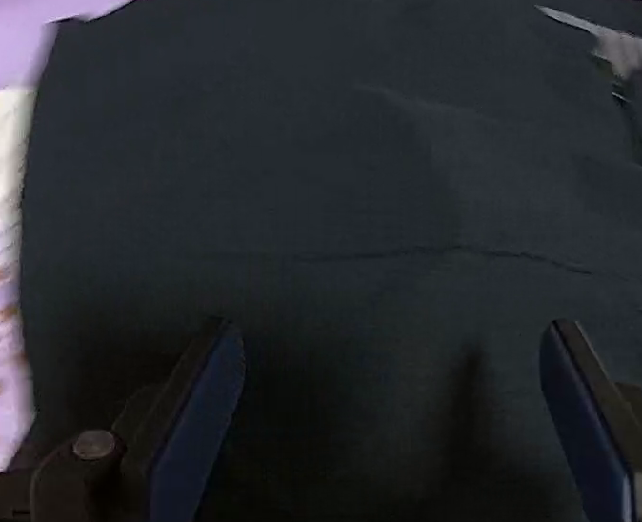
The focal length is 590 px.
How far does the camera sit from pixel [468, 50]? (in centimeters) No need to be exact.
26
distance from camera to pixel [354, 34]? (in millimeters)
241
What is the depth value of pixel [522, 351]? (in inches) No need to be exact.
7
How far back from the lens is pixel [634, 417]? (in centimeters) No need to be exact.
8
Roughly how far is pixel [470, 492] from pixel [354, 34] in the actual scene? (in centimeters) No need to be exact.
19
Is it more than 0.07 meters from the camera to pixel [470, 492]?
Yep.
